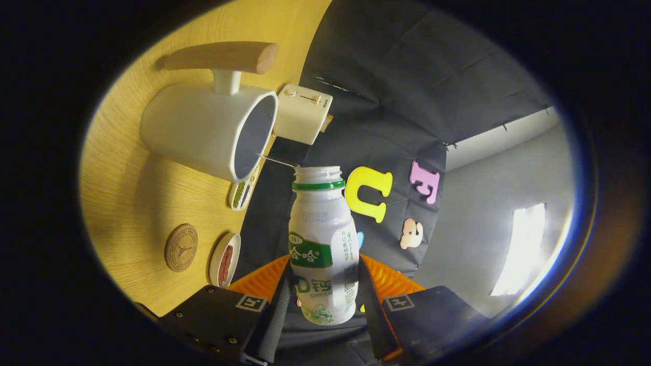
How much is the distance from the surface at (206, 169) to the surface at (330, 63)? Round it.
I'd say 108 cm.
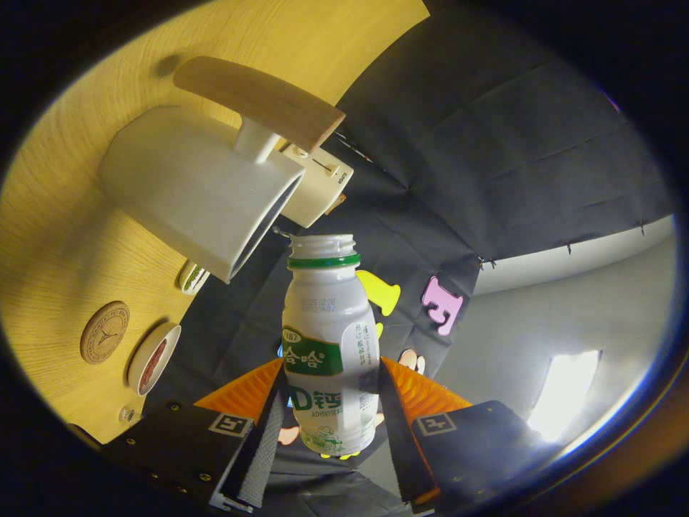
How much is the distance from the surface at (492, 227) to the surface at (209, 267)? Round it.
I'd say 147 cm.
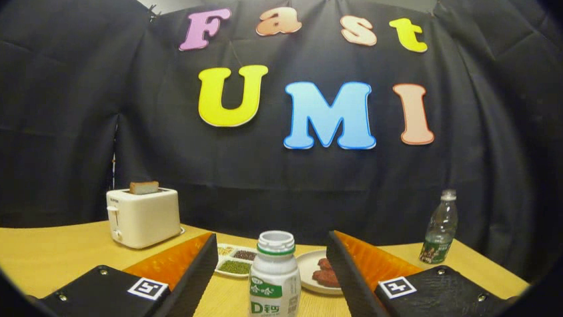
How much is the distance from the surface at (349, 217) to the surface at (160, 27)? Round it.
I'd say 159 cm.
